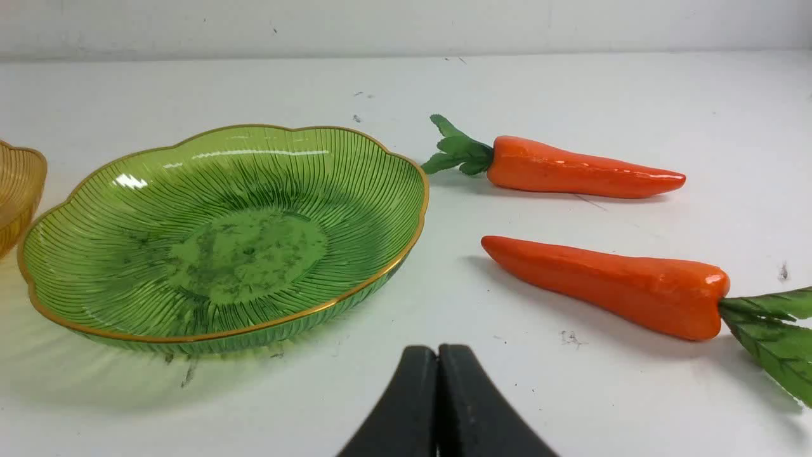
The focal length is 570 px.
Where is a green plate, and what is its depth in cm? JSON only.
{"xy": [232, 233], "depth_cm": 40.7}
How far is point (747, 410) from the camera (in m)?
0.279
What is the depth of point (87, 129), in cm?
54.3
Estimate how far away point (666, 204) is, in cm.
43.2
